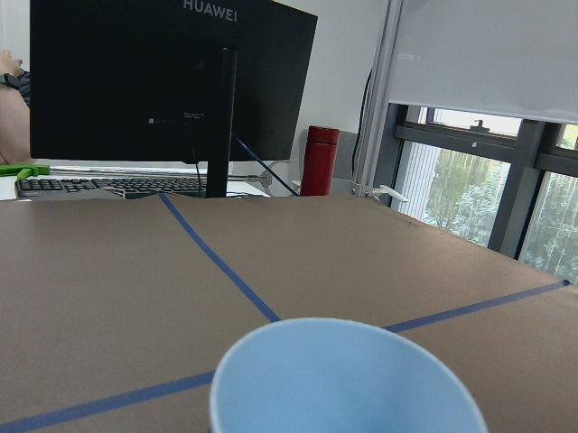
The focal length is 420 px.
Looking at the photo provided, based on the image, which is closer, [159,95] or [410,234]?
[410,234]

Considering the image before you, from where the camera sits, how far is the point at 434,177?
2.312 meters

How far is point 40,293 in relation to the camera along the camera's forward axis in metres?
0.332

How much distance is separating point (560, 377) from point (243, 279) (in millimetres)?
274

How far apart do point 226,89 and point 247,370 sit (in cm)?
58.1

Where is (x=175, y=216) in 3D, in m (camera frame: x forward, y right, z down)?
(0.553, -0.151, 0.001)

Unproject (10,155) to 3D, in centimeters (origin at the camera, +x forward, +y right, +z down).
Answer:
(101.2, -67.9, -14.5)

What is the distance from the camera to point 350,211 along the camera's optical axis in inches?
27.42

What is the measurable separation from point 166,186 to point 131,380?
0.789 m

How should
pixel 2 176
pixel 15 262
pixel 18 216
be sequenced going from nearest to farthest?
pixel 15 262 → pixel 18 216 → pixel 2 176

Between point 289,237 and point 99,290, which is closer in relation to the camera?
point 99,290

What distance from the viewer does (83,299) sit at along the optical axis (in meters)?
0.333

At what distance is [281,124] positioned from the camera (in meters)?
0.903

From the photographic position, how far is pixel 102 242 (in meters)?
0.443

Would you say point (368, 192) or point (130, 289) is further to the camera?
point (368, 192)

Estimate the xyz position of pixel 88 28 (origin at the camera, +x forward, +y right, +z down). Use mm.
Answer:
(601, -290, -270)

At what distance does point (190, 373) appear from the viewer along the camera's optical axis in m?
0.267

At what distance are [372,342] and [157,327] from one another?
17.8 cm

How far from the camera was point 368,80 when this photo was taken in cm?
76.3

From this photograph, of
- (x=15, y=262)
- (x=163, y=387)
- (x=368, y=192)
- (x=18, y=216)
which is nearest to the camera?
(x=163, y=387)

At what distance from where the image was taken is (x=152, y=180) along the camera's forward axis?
103.1 centimetres

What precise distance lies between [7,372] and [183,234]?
265mm
